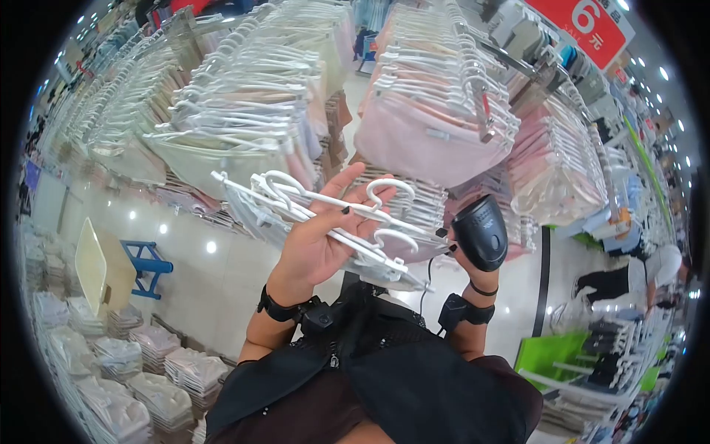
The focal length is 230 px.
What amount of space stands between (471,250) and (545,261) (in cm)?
224.1

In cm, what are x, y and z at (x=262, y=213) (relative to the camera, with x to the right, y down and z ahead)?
(-12.6, -1.2, 27.0)

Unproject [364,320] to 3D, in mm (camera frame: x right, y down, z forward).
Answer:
(5, 136, 298)

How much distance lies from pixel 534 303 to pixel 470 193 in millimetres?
1723

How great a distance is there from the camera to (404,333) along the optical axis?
0.270 metres

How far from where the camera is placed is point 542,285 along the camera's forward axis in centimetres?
161.9

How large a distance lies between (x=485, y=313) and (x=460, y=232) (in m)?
0.183

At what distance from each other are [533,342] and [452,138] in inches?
85.96

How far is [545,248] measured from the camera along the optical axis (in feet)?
5.493

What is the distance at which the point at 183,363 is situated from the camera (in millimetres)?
745

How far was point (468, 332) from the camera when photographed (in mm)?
329

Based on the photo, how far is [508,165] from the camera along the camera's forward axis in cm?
52.8

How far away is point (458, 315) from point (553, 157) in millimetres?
400

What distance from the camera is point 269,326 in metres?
0.288

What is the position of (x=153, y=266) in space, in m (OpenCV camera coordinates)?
(-1.666, 0.344, 1.226)

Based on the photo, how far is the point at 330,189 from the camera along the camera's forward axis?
0.802ft

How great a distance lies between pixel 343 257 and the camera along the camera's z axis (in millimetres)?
244

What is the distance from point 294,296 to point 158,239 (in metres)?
1.931

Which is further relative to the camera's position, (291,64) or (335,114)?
(335,114)
